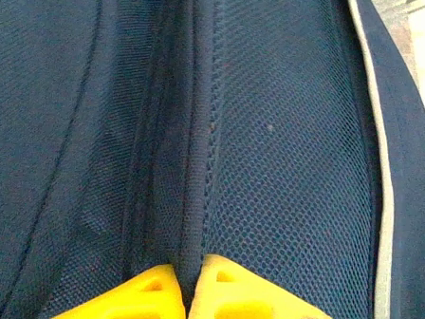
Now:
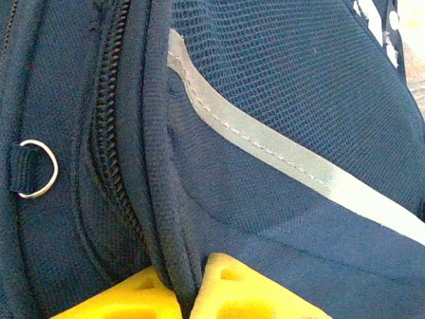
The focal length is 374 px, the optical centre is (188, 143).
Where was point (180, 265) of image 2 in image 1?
moved
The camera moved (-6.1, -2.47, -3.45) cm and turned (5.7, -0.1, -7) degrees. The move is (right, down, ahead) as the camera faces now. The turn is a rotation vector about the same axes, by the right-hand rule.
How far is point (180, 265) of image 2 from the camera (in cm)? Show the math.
Same point in image 1: it moved, so can't triangulate
Depth by eye: about 7.6 cm
